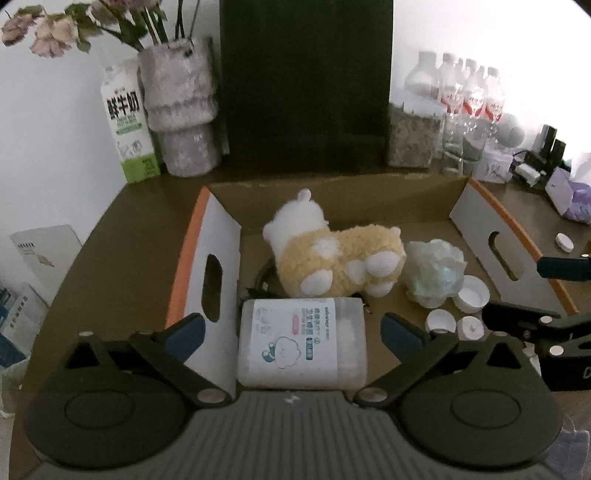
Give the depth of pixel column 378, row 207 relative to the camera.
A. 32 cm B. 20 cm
A
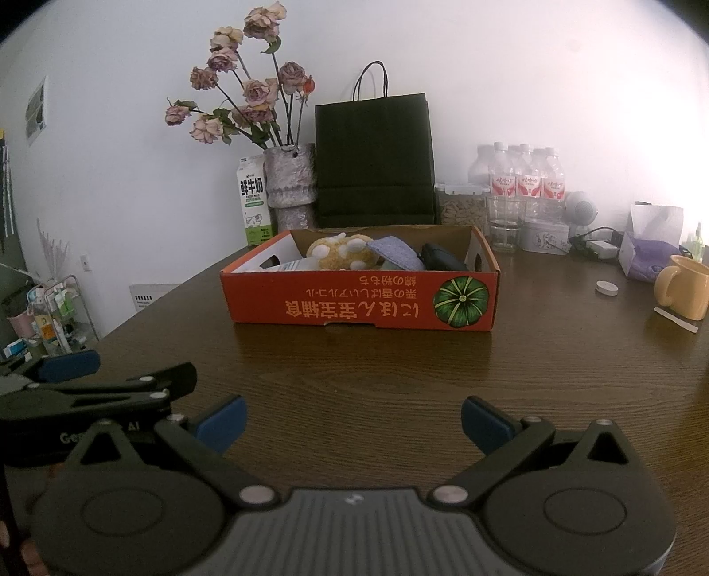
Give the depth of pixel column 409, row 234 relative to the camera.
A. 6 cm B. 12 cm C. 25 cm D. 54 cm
D
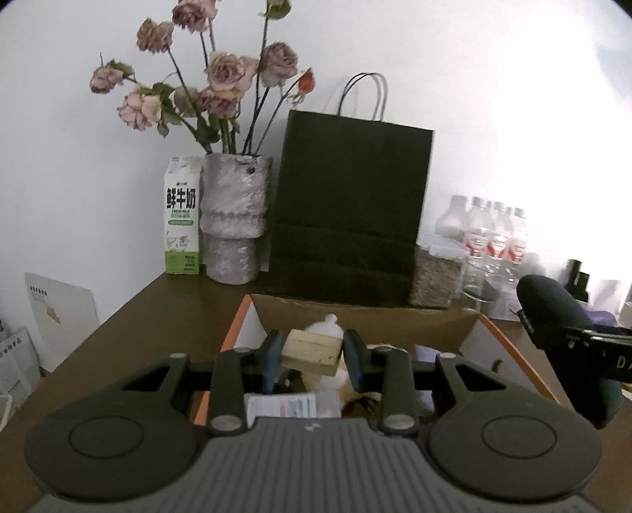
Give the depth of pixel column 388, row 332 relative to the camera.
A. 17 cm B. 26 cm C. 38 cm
C
